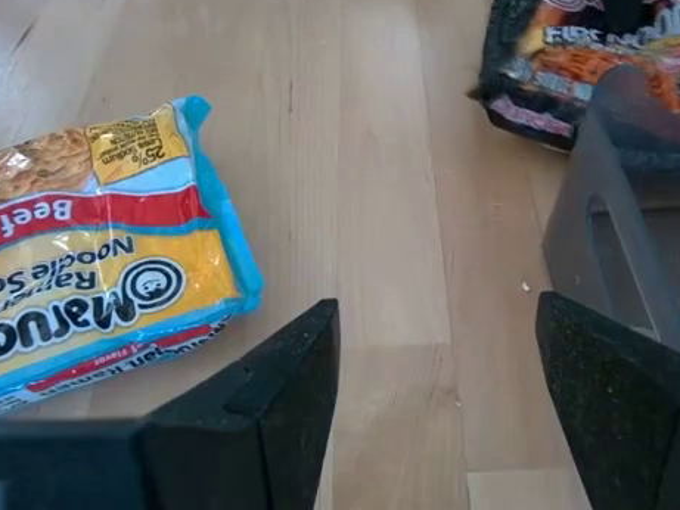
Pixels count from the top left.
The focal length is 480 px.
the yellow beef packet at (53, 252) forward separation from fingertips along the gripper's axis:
7.5 centimeters.
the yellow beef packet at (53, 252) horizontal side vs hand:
Left.
